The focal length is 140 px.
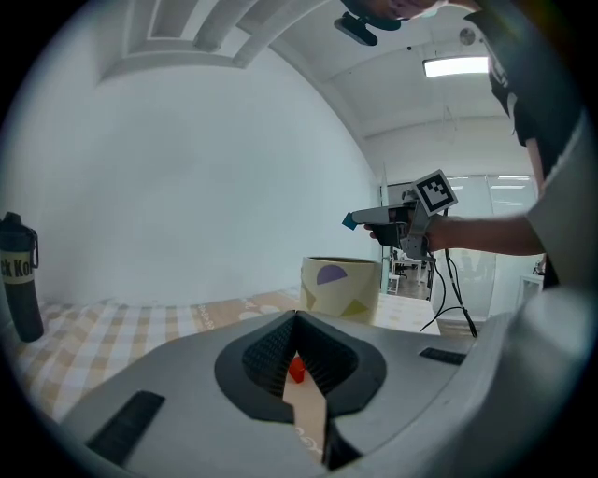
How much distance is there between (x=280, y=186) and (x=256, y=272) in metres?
0.411

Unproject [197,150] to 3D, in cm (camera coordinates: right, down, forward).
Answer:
(-34.5, -29.9, 37.1)

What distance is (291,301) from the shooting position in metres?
0.505

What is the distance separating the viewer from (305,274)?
28.1 cm

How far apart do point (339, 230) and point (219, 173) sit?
0.914 m

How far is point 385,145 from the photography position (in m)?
2.421

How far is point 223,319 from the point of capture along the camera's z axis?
317mm

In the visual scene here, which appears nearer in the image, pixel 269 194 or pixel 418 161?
pixel 269 194

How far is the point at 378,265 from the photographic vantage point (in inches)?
9.62

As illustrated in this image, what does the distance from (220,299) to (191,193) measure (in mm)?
367

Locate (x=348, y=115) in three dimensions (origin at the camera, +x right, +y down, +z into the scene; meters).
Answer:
(0.928, -2.294, 2.037)

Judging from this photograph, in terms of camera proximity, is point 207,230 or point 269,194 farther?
point 269,194

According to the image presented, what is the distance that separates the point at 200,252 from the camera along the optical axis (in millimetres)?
396

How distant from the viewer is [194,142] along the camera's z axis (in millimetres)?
359

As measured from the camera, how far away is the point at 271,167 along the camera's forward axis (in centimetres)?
60.6

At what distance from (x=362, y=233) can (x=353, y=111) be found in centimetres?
239.5

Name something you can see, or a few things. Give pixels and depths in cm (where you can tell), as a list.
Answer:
- long rectangular ceiling light [458,66]
- smooth white wall [188,188]: 36.3 cm

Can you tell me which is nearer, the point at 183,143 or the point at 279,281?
the point at 183,143
